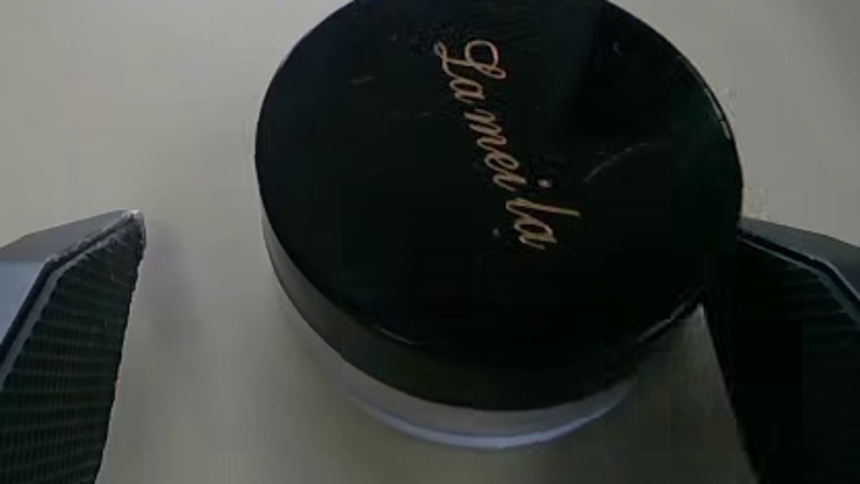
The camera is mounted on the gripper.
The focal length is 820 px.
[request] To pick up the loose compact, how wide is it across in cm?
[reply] Around 4.8 cm.
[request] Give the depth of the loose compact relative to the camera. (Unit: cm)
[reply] Around 7.9 cm.
